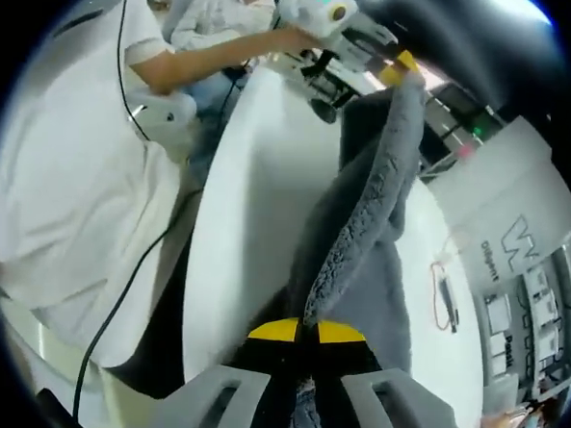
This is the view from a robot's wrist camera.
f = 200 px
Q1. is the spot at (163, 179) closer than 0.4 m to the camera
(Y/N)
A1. Y.

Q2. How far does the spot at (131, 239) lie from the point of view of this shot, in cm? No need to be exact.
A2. About 20 cm.

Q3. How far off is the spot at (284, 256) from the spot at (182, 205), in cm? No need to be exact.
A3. Straight line: 18 cm.

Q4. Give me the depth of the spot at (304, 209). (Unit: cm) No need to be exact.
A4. Its depth is about 26 cm.

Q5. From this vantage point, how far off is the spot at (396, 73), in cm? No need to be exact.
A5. Maybe 18 cm.

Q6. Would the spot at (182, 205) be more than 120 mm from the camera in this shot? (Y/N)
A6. Y.

